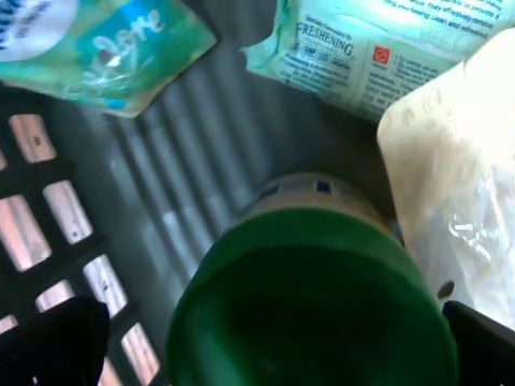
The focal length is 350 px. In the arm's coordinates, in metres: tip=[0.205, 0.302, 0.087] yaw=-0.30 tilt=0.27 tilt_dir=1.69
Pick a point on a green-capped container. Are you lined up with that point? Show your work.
Green-capped container: at (293, 272)
Spot straight below the gripper: (265, 317)
Offset right in the picture ≈ 0.008 m
Offset up in the picture ≈ 0.022 m
Picture right, in the arm's axes = (cos(yaw), sin(yaw)) = (cos(-0.30), sin(-0.30)) = (0.955, -0.296)
Picture up, in the arm's axes = (-sin(yaw), cos(yaw)) = (0.296, 0.955)
Move = offset right × picture right + offset up × picture up = 0.008 × (0.955, -0.296) + 0.022 × (0.296, 0.955) = (0.014, 0.019) m
Goal = tip + move = (0.205, 0.302) + (0.014, 0.019) = (0.219, 0.321) m
Length of the move = √(0.014² + 0.019²) = 0.024 m
Lined up (within 0.02 m)? 0.024 ≥ 0.02, so no
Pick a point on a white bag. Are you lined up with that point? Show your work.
White bag: at (514, 183)
Spot straight below the gripper: (265, 317)
Offset right in the picture ≈ 0.069 m
Offset up in the picture ≈ 0.036 m
Picture right, in the arm's axes = (cos(yaw), sin(yaw)) = (cos(-0.30), sin(-0.30)) = (0.955, -0.296)
Picture up, in the arm's axes = (-sin(yaw), cos(yaw)) = (0.296, 0.955)
Move = offset right × picture right + offset up × picture up = 0.069 × (0.955, -0.296) + 0.036 × (0.296, 0.955) = (0.077, 0.014) m
Goal = tip + move = (0.205, 0.302) + (0.077, 0.014) = (0.282, 0.316) m
Length of the move = √(0.077² + 0.014²) = 0.078 m
Lined up (within 0.02 m)? 0.078 ≥ 0.02, so no
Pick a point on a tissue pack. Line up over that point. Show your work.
Tissue pack: at (63, 39)
Spot straight below the gripper: (265, 317)
Offset right in the picture ≈ -0.061 m
Offset up in the picture ≈ 0.074 m
Picture right, in the arm's axes = (cos(yaw), sin(yaw)) = (cos(-0.30), sin(-0.30)) = (0.955, -0.296)
Picture up, in the arm's axes = (-sin(yaw), cos(yaw)) = (0.296, 0.955)
Move = offset right × picture right + offset up × picture up = -0.061 × (0.955, -0.296) + 0.074 × (0.296, 0.955) = (-0.036, 0.089) m
Goal = tip + move = (0.205, 0.302) + (-0.036, 0.089) = (0.169, 0.391) m
Length of the move = √((-0.036)² + 0.089²) = 0.096 m
Lined up already (within 0.02 m)? 0.096 ≥ 0.02, so no
